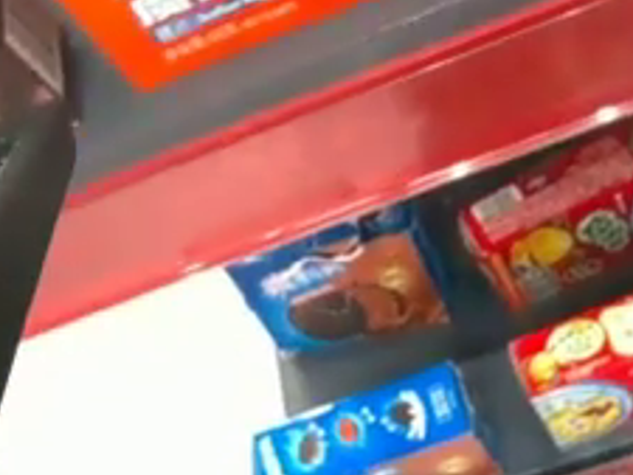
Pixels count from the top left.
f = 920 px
What's the camera's distance to point [538, 189] in cm?
It's roughly 54.8 cm from the lens.
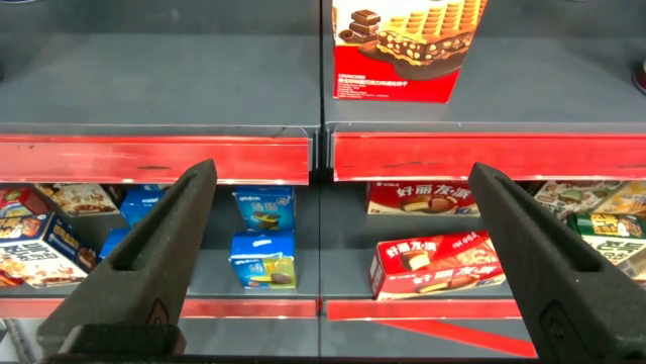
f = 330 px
What's the camera's distance to point [325, 117] in cm?
It's roughly 27.8 cm from the lens.
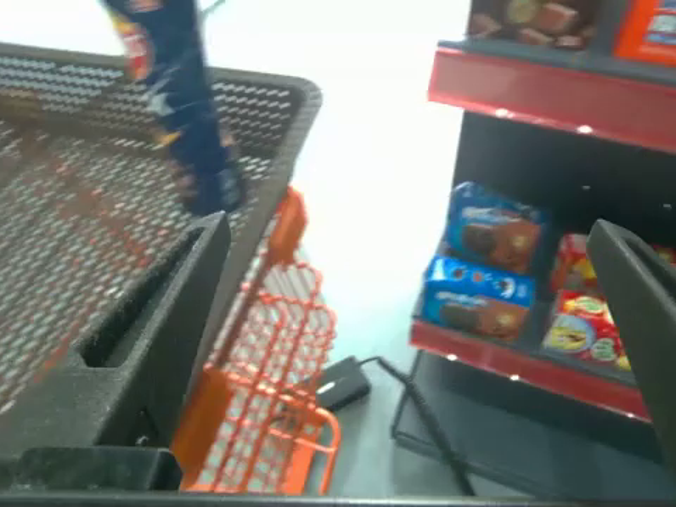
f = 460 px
What's the camera's distance to point [499, 195] in cm?
It's roughly 64.1 cm from the lens.
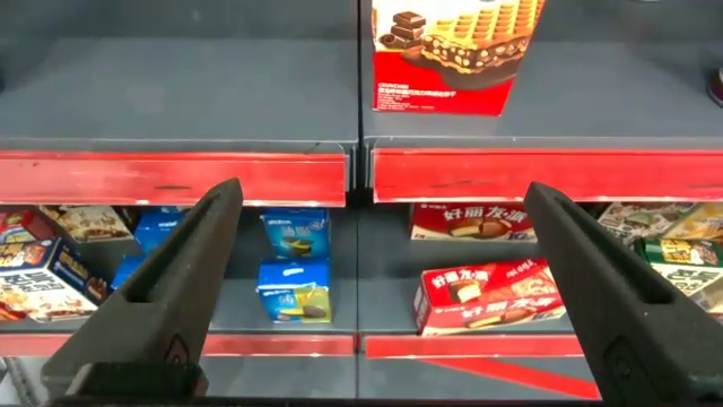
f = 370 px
What's the camera's distance to point [36, 225] in cm?
It's roughly 59.0 cm from the lens.
